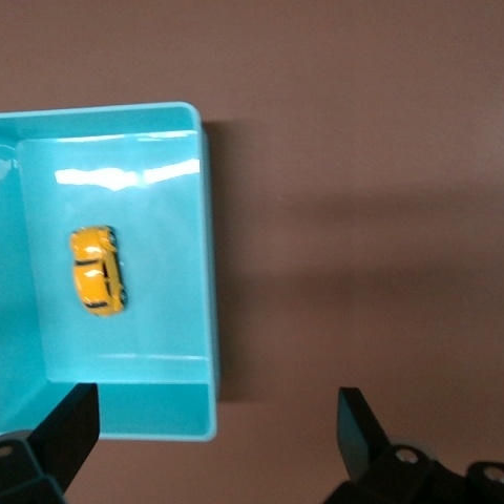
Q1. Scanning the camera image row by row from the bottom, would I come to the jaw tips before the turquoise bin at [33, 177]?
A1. yes

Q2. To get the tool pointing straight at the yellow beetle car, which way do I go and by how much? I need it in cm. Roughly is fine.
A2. 15cm left, then 1cm up

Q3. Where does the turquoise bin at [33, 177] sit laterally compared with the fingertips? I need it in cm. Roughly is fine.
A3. 24cm left

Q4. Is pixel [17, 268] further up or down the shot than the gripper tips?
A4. up

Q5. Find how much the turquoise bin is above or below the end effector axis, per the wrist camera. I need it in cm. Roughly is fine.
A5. 13cm up

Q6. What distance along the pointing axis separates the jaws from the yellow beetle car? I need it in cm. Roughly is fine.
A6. 29cm

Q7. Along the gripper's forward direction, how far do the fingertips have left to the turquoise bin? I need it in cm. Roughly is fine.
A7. 32cm

